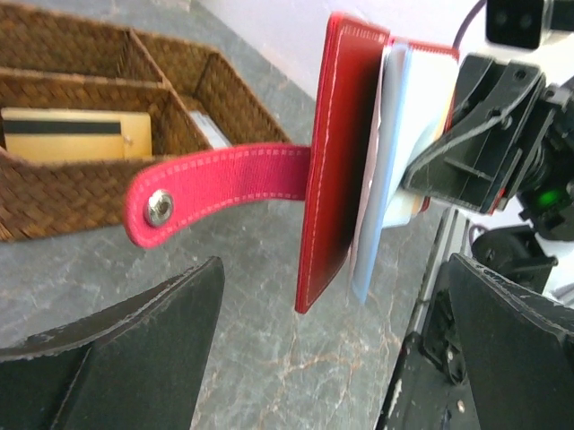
The hand is nearer to either the basket near (x=39, y=58) or the card holder near (x=203, y=183), and that one is the card holder.
The separation between the fingertips and the metal snap near (x=160, y=205) measures 6.8 centimeters.
